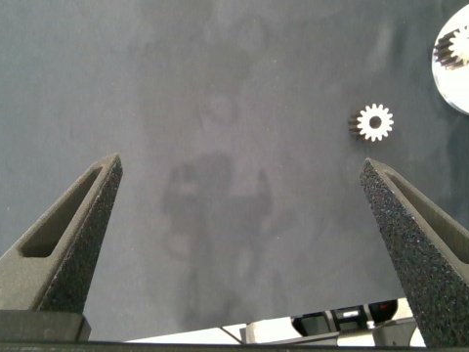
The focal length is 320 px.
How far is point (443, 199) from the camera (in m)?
0.399
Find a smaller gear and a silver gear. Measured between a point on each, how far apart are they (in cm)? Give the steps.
Smaller gear: pixel (372, 122), depth ~ 37.3 cm
Silver gear: pixel (461, 45), depth ~ 35.7 cm
Offset across the image ~ 12.7 cm
Depth offset = 37.3 - 35.7 = 1.6 cm
Total distance = sqrt(offset across the image**2 + depth offset**2) = sqrt(12.7**2 + 1.6**2) = 12.8 cm
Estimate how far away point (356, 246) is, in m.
0.403
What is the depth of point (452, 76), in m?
0.381
